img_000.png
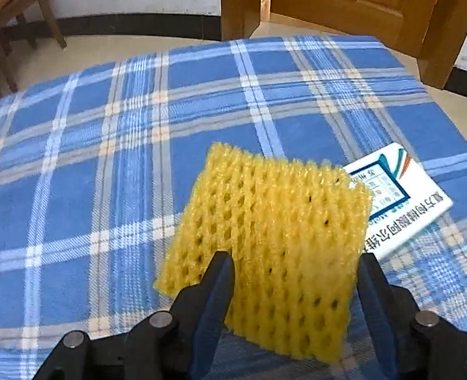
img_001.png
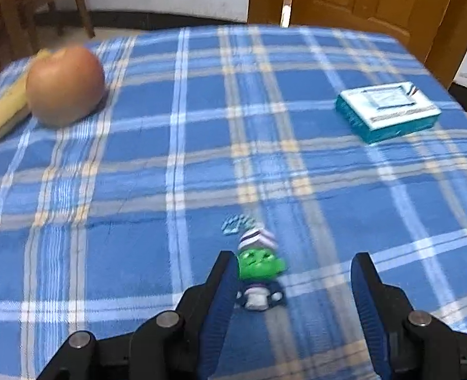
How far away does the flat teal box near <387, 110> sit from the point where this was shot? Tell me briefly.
That's 22.9 centimetres.

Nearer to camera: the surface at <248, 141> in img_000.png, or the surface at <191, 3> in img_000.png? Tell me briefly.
the surface at <248, 141> in img_000.png

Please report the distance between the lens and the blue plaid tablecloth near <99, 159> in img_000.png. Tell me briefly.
18.8 centimetres.

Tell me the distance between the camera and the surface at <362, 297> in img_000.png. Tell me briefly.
Around 9.9 centimetres.

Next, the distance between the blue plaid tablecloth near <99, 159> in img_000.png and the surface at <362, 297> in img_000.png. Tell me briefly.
I'd say 16.8 centimetres.

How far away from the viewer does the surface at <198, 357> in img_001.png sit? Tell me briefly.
That's 7.2 centimetres.

